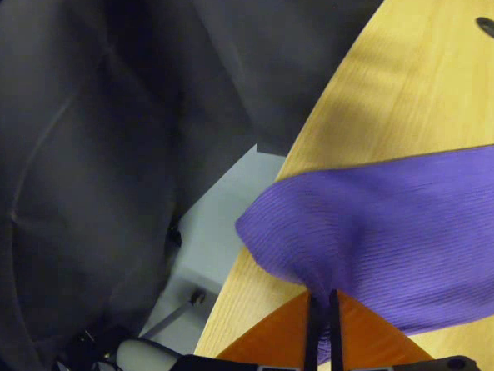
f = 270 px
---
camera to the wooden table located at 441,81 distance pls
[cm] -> 17.0 cm.
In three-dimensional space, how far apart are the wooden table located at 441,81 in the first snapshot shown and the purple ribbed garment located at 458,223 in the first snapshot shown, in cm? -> 14.2 cm.
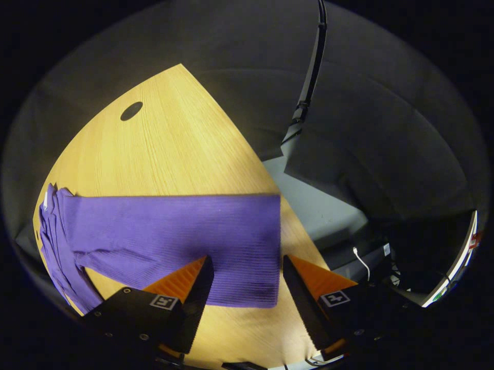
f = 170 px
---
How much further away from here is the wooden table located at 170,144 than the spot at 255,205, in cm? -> 4.3 cm.
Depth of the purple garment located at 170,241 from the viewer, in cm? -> 13.5 cm.
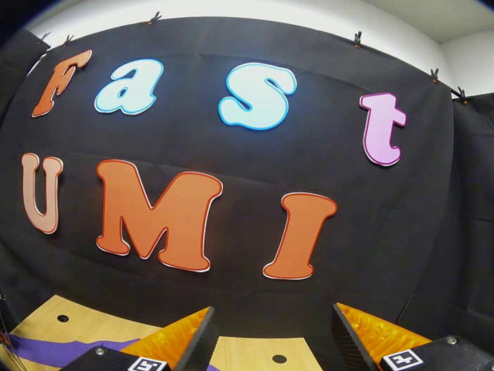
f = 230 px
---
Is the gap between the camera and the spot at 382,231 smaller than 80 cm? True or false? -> True.
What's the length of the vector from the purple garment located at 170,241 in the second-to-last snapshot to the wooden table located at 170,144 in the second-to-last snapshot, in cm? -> 13.1 cm.
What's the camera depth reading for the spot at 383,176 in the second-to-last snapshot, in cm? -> 45.8 cm.
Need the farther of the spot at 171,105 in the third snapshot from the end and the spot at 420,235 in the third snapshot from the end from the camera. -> The spot at 171,105 in the third snapshot from the end.
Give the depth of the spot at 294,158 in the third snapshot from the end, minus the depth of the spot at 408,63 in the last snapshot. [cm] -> -43.2 cm.
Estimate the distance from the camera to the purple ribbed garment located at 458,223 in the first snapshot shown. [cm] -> 13.7 cm.
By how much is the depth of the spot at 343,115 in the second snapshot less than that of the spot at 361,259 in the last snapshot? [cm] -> 19.1 cm.
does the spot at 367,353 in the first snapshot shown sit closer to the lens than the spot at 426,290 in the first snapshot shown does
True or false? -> True.
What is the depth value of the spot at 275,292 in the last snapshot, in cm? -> 62.3 cm.
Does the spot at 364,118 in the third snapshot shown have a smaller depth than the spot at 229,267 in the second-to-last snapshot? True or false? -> False.
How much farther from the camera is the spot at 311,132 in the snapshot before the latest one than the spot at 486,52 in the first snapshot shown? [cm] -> 43.3 cm.
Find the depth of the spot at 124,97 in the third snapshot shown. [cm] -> 54.2 cm.
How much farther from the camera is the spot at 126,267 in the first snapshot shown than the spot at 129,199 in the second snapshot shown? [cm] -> 36.2 cm.
